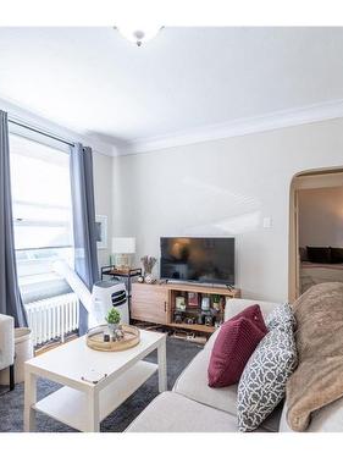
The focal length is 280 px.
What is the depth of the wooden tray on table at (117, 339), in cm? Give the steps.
Opposite edges: (85, 338), (140, 338)
Actual size ≈ 38.0 cm
Apparent size = 140 - 85 = 55 px
Distance = focal length · actual size / apparent size = 280 · 38.0 / 55 = 193.5 cm
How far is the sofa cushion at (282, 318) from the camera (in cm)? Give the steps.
Opposite edges: (265, 320), (295, 320)
Actual size ≈ 17.2 cm
Apparent size = 295 - 265 = 30 px
Distance = focal length · actual size / apparent size = 280 · 17.2 / 30 = 160.5 cm
